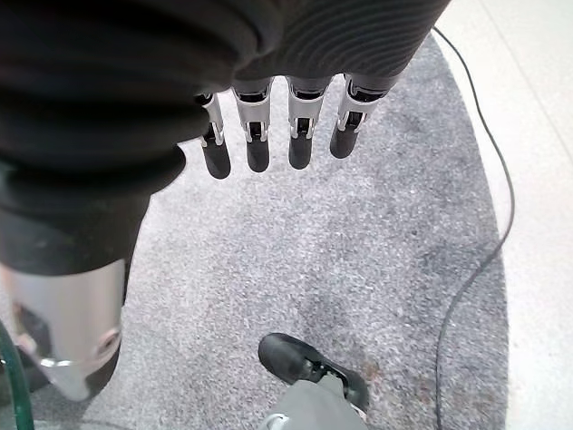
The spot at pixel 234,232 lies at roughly 24.8 inches from the camera.
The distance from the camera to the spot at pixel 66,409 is 20.6 inches.
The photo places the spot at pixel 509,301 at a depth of 20.5 inches.
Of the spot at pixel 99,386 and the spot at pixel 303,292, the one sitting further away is the spot at pixel 303,292.
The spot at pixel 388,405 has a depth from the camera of 18.3 inches.
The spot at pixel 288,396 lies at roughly 9.1 inches from the camera.
